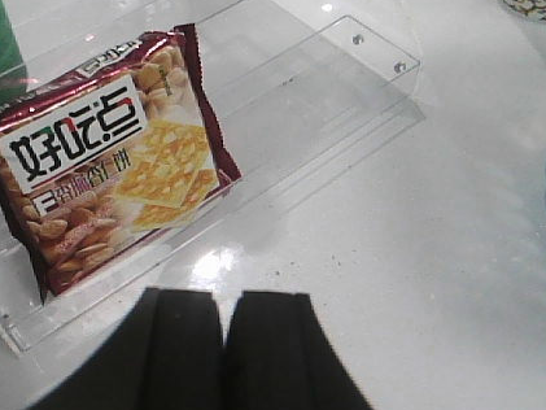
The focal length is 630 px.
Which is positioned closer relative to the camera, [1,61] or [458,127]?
[1,61]

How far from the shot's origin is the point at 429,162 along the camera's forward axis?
0.467m

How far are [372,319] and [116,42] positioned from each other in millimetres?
225

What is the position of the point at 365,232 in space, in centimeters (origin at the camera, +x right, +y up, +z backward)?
(6.1, -1.8, -43.0)

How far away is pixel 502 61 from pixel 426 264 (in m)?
0.211

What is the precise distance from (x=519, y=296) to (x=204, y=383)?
35.7 cm

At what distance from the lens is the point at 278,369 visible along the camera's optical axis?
0.301ft

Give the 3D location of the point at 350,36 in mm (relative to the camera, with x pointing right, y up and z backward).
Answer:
(66, 144, -548)

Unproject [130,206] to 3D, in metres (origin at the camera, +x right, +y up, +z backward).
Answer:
(-0.086, -0.001, -0.377)

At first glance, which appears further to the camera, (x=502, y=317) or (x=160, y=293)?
(x=502, y=317)

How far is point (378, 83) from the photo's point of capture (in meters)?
0.515

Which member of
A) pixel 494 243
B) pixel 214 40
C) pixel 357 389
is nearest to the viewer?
pixel 357 389

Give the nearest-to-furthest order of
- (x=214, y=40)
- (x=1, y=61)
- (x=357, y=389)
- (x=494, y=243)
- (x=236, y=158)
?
(x=357, y=389) < (x=1, y=61) < (x=494, y=243) < (x=236, y=158) < (x=214, y=40)

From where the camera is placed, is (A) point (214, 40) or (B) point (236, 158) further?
(A) point (214, 40)

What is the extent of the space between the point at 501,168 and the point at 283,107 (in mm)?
164

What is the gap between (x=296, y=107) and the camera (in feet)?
1.633

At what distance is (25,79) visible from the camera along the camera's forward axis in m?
0.337

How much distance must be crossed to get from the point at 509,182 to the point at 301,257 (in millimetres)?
159

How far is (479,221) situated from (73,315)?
10.68 inches

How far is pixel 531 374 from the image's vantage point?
0.377 m

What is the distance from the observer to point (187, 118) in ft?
1.238

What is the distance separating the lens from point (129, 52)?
348 millimetres

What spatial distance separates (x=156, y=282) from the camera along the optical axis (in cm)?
40.3
